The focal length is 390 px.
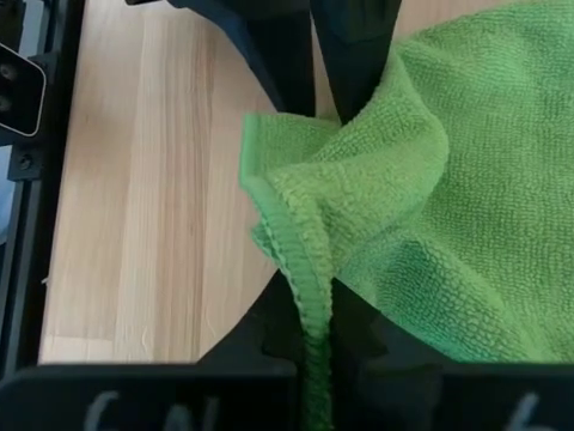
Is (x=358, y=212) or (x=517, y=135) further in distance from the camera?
(x=517, y=135)

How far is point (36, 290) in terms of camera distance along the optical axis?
0.212 metres

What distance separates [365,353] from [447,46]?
14.6 cm

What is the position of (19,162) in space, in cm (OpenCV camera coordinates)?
(-15.5, -3.1, 21.8)

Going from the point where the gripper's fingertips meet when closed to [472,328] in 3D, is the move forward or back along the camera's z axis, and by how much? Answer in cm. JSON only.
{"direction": "forward", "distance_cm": 2.0}

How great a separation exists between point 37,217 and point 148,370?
223mm

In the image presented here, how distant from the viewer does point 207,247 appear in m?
0.188

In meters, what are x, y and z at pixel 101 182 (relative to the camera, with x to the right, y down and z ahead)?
(-0.103, -0.018, 0.212)

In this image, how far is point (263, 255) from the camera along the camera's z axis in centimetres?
18.0

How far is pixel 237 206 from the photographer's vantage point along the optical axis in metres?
0.188

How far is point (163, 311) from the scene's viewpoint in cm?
18.8

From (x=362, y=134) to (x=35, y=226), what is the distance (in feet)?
0.621

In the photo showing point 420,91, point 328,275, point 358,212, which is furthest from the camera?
point 420,91

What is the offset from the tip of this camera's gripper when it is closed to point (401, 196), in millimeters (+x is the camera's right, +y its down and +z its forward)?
(30, -24, 14)

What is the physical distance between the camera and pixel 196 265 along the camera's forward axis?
0.188 meters

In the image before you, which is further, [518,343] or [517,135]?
[517,135]

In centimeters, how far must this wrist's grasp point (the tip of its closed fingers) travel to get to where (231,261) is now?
8.1

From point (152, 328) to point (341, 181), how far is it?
12.8 cm

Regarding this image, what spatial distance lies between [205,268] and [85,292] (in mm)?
71

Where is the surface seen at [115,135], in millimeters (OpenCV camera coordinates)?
(-97, -45, 215)

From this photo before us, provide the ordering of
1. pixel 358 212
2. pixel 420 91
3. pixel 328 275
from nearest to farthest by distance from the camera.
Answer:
pixel 328 275 < pixel 358 212 < pixel 420 91

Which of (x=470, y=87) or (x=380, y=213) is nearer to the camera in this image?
(x=380, y=213)

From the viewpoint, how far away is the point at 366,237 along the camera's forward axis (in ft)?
0.378

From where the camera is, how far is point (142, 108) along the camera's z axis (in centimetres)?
21.4

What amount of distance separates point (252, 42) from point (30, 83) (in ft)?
0.459

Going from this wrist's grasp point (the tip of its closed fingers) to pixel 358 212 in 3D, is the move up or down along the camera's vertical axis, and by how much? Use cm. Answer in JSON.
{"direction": "up", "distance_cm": 1.9}

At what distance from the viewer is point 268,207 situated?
0.098 meters
